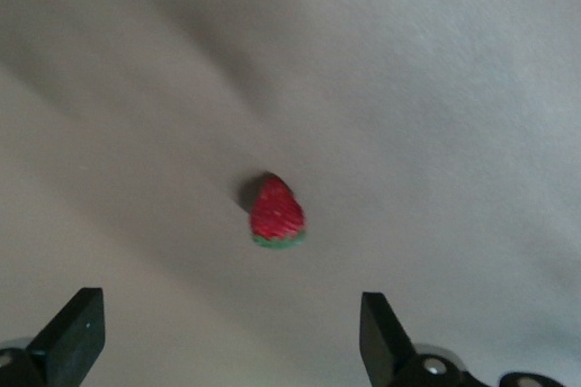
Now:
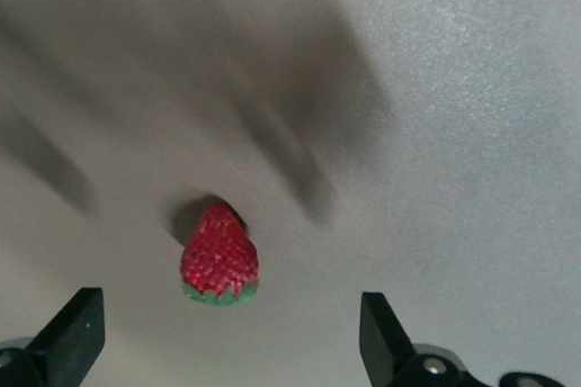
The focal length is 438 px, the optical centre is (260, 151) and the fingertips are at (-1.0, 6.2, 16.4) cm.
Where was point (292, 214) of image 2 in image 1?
[324, 181]
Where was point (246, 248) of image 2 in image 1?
[295, 206]
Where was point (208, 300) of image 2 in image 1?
[274, 245]
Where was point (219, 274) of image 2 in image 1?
[280, 225]
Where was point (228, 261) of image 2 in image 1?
[284, 216]
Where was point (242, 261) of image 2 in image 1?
[294, 215]
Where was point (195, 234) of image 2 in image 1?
[258, 200]
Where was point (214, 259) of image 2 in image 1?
[275, 215]
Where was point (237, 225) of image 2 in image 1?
[287, 191]
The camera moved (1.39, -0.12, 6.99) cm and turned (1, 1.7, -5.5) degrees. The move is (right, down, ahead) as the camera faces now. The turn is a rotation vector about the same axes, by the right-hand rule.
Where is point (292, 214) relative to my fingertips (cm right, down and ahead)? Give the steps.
Match in image 1: (324, 181)
Lens distortion: small
Without the rotation = (324, 181) rotated by (-1, -1.7, 5.5) degrees = (307, 194)
Shift in y = 194 - 214 = -20 px
Pixels from centre = 194 - 151 = 43 px
Depth = (focal length × move down - pixels from centre × move ahead) / shift = (438 × (-0.12) - 43 × 6.99) / (-20) = (-52.56 - 300.57) / (-20) = -353.13 / (-20) = 17.7 cm
Right of the camera = (x - centre x) × depth / focal length = (292 - 260) × 17.7 / 438 = 1.3 cm
Down from the camera = (y - centre y) × depth / focal length = (214 - 151) × 17.7 / 438 = 2.5 cm
Offset = (right, down, depth) - fingertips = (1.3, 2.5, 17.7) - (-1.0, 6.2, 16.4) = (2.3, -3.7, 1.3) cm
Between the fingers? no
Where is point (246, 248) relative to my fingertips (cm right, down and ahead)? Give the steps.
Match in image 1: (295, 206)
Lens distortion: small
Without the rotation = (295, 206) rotated by (-1, -1.7, 5.5) degrees = (276, 216)
Shift in y = 216 - 248 = -32 px
Pixels from centre = 216 - 151 = 65 px
Depth = (focal length × move down - pixels from centre × move ahead) / shift = (438 × (-0.12) - 65 × 6.99) / (-32) = (-52.56 - 454.35) / (-32) = -506.91 / (-32) = 15.8 cm
Right of the camera = (x - centre x) × depth / focal length = (246 - 260) × 15.8 / 438 = -0.5 cm
Down from the camera = (y - centre y) × depth / focal length = (248 - 151) × 15.8 / 438 = 3.5 cm
Offset = (right, down, depth) - fingertips = (-0.5, 3.5, 15.8) - (-1.0, 6.2, 16.4) = (0.5, -2.7, -0.6) cm
Between the fingers? no
